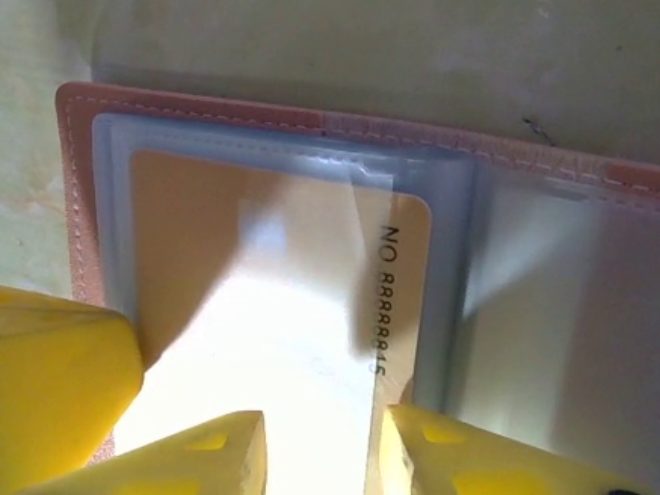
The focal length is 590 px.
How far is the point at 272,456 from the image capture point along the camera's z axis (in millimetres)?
110

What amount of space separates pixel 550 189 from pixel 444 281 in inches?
0.79

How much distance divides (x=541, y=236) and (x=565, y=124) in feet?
0.054

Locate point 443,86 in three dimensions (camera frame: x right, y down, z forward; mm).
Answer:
(17, -24, 87)

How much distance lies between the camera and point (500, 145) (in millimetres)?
86

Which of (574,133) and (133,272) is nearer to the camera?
(574,133)

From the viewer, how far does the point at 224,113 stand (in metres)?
0.104

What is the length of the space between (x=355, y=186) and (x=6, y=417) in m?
0.061

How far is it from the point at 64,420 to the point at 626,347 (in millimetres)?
88

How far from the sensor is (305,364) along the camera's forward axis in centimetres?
9.9

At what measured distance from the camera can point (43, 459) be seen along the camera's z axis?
3.61 inches

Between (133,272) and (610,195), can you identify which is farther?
(133,272)

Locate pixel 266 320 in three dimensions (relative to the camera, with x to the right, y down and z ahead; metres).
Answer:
(-0.011, 0.012, 0.100)

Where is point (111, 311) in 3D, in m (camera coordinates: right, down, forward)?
(-0.042, 0.012, 0.112)

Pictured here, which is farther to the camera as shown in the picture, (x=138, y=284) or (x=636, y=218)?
(x=138, y=284)

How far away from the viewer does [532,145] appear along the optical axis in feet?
0.276

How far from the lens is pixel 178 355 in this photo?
0.113m

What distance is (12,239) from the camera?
0.145 meters

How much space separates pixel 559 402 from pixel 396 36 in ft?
0.202

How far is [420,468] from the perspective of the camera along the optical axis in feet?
0.236
